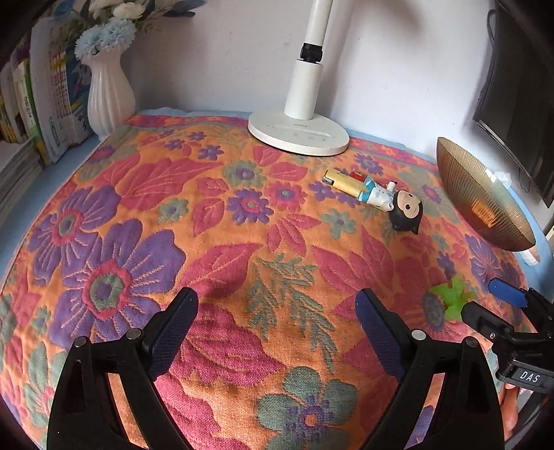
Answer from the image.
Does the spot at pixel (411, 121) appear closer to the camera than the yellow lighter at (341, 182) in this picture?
Nope.
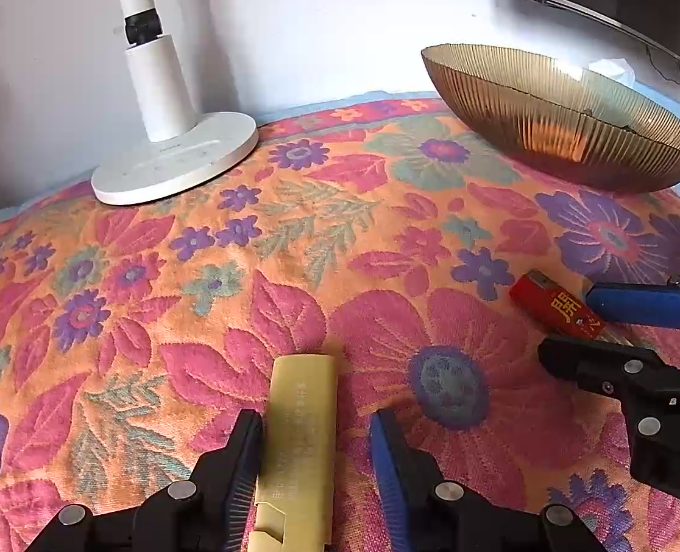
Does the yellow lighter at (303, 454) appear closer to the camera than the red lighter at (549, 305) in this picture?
Yep.
